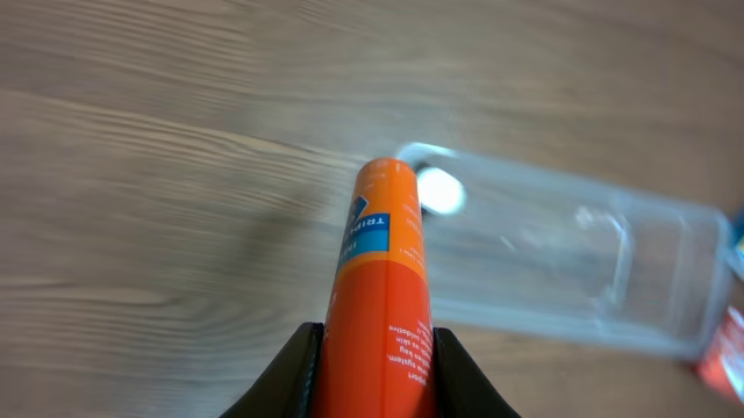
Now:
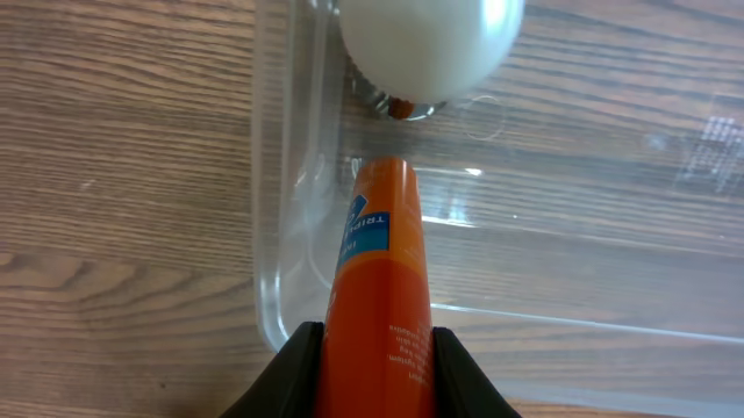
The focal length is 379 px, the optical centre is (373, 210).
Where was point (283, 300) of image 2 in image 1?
hidden
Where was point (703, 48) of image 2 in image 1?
[518, 208]
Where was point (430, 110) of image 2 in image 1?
hidden
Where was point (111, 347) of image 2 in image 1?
[208, 365]
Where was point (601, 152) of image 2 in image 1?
[486, 249]
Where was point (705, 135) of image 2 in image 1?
[526, 243]
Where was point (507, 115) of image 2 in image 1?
[445, 230]
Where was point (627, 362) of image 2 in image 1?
[517, 371]
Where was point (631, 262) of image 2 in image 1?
[508, 306]
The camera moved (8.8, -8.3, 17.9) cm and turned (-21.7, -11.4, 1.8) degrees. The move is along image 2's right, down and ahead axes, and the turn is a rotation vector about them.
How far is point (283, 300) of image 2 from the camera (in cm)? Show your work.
Same point in image 1: hidden, so can't triangulate
Estimated depth ≈ 21.9 cm
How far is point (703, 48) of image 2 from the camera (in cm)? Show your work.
Same point in image 1: (518, 208)
Lens distortion: small
Corrected for the turn = (518, 208) rotated by (21.7, 11.4, -1.8) degrees = (629, 40)
Parallax in x = 629 − 703 = -74 px
Pixels from centre = 629 − 373 = 256 px
Depth = (focal length × move right − pixels from centre × move ahead) / parallax = (379 × 8.8 − 256 × 17.9) / (-74) = (3335.2 − 4582.4) / (-74) = -1247.2 / (-74) = 16.9 cm
